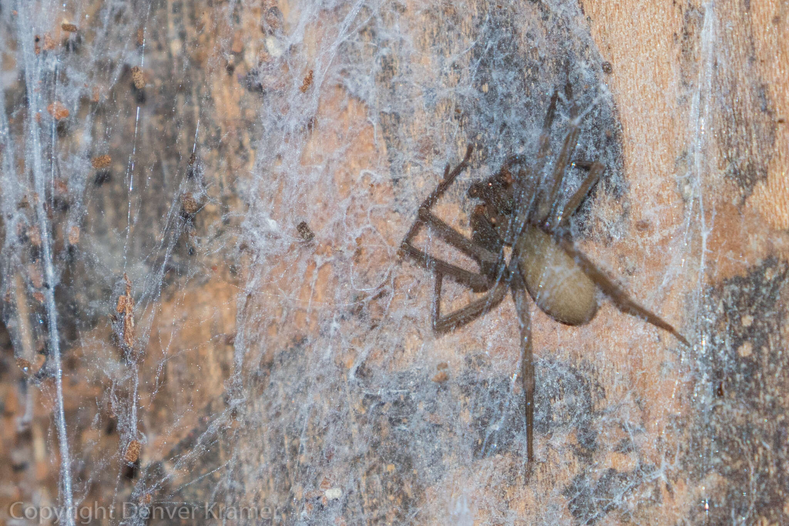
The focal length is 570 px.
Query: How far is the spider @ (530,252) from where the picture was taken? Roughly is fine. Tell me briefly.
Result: Around 0.04 meters.
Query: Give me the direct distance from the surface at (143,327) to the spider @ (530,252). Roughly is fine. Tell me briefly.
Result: Best guess: 0.03 meters.
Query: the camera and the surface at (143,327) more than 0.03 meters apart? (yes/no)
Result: Yes
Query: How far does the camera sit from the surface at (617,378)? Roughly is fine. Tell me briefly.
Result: 0.04 meters from the camera.
